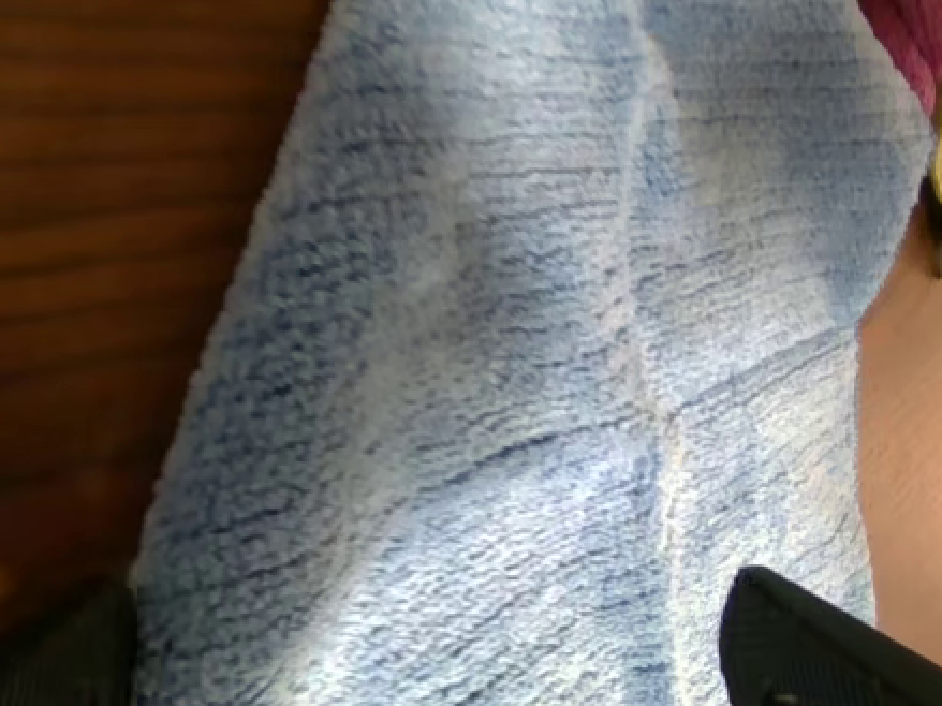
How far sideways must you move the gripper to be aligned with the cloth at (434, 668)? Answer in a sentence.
For the fingers to line up with the cloth at (434, 668), the hand should shift 4mm to the right.
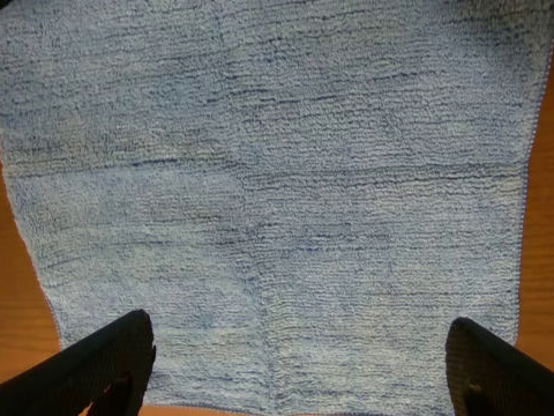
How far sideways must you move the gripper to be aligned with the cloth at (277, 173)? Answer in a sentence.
For the fingers to line up with the cloth, the hand should shift 12mm to the left.
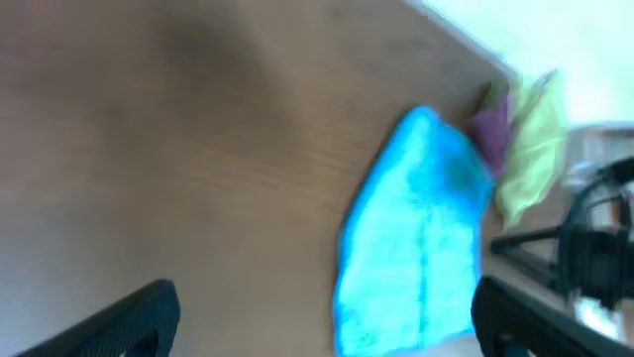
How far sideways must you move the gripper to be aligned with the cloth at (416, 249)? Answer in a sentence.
For the fingers to line up with the cloth at (416, 249), the hand should shift 129mm to the right.
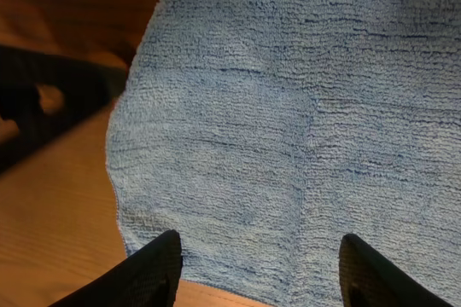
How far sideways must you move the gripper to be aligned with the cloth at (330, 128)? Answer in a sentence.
For the fingers to line up with the cloth at (330, 128), the hand should shift 44mm to the right.
